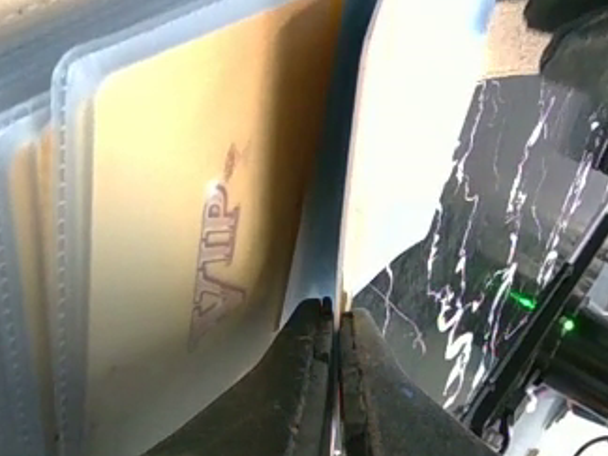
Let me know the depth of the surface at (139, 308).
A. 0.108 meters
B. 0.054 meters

A.

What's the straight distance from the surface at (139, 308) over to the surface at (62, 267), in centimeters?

1.8 centimeters.

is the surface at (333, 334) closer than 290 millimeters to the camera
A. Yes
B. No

A.

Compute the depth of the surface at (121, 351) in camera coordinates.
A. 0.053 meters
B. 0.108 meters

B.

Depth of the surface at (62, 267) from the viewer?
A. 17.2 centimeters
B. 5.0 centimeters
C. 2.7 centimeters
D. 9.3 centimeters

D.

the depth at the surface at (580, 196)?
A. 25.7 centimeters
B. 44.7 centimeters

B.

